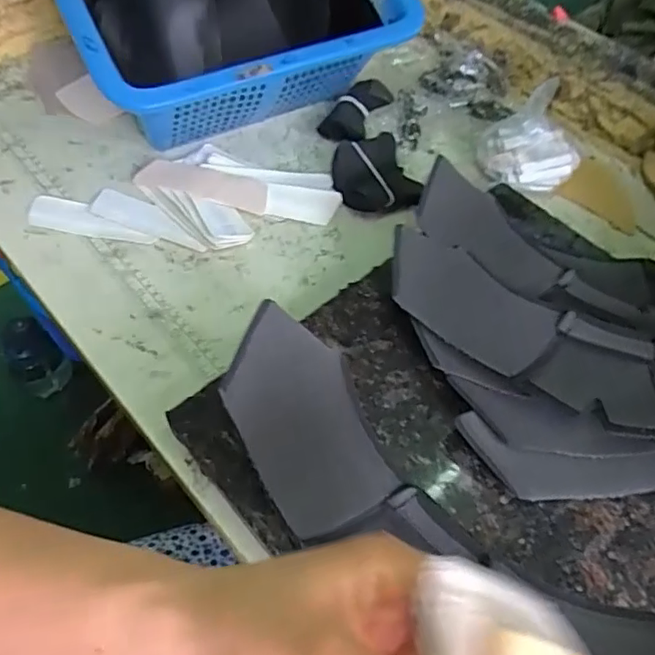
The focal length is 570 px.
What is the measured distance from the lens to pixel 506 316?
405 mm

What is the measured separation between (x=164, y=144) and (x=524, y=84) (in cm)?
40.3

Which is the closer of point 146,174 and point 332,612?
point 332,612

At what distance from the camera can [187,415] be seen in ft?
1.243

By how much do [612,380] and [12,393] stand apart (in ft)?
4.624

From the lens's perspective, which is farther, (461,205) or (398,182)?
(398,182)

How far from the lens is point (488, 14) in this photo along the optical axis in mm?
625

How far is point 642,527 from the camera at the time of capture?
34.7 cm

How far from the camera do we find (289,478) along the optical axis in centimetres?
32.8

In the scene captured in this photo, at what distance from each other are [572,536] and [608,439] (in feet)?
0.217

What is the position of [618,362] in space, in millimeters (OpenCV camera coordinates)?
(194, 23, 382)

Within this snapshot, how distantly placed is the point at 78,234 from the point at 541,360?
38.4 centimetres

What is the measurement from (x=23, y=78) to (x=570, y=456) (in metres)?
0.631

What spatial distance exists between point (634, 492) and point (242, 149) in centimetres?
43.9

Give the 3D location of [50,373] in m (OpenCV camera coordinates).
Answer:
(-0.579, 0.096, 1.198)

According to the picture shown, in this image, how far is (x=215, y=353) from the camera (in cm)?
43.3

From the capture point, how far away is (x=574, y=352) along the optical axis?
1.279 ft

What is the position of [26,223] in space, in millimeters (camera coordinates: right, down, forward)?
(-258, -89, 491)

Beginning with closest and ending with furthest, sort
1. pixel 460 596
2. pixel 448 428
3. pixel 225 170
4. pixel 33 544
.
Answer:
1. pixel 460 596
2. pixel 33 544
3. pixel 448 428
4. pixel 225 170

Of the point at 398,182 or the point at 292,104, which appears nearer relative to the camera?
the point at 398,182

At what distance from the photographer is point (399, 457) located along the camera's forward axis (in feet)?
1.200

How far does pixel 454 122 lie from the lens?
0.591m

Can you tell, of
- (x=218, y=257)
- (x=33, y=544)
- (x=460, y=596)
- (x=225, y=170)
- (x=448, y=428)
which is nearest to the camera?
(x=460, y=596)
